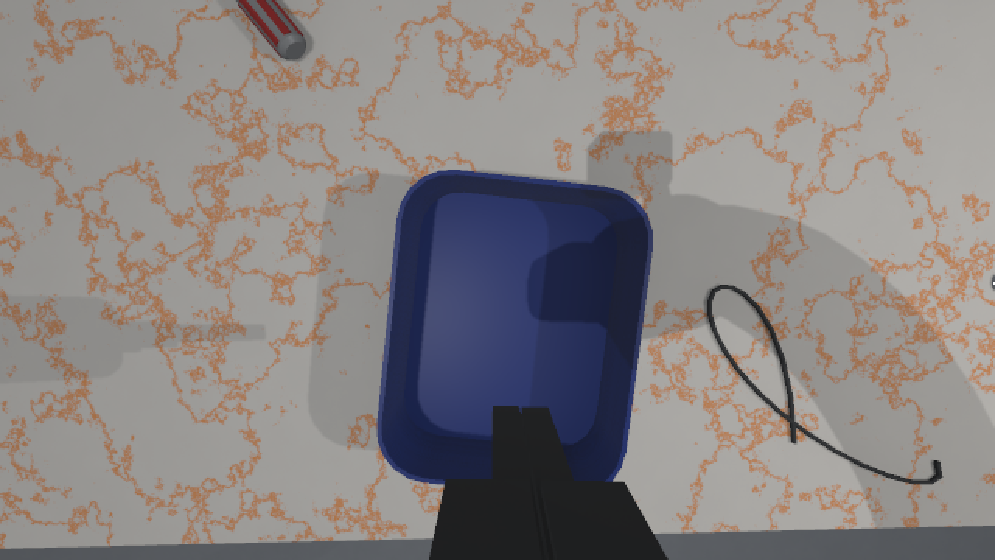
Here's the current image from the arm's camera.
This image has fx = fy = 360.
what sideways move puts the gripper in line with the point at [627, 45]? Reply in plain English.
Best guess: 3.7 inches to the right.
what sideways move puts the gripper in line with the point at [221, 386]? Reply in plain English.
Best guess: 8.9 inches to the left.
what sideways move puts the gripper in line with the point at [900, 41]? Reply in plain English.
Best guess: 11.9 inches to the right.
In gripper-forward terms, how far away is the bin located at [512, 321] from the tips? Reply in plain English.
Looks like 6.0 inches.
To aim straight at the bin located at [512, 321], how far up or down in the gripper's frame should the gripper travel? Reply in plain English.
That's 0.2 inches up, gripper frame.
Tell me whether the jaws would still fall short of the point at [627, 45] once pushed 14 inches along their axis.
No.
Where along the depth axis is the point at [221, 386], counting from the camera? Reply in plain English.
About 11.3 inches.
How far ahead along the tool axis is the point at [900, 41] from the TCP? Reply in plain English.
That'd be 6.3 inches.
